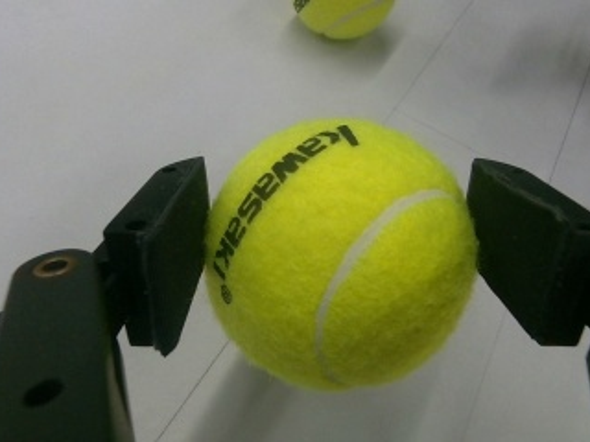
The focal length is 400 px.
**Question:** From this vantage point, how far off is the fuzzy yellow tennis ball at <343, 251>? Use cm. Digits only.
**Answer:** 6.6

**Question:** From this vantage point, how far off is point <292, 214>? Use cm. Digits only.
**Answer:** 6.9

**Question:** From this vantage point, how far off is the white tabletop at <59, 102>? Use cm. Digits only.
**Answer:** 20.9

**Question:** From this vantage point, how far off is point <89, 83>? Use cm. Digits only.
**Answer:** 21.7

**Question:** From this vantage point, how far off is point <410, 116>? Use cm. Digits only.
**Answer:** 22.5

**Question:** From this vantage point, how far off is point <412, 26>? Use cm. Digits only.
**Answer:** 27.0

